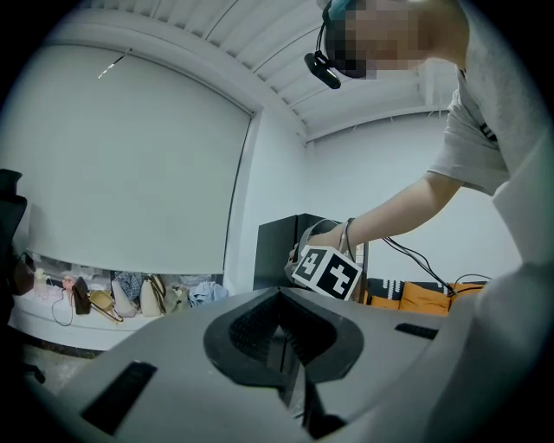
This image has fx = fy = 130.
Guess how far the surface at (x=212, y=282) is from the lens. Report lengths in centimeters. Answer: 113.7
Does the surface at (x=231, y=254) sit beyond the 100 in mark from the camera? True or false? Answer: False.
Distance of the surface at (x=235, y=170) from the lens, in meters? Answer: 1.271
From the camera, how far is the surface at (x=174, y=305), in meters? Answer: 0.618
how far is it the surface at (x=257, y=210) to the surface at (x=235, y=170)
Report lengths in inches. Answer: 20.1
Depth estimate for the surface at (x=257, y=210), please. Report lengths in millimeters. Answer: 1221
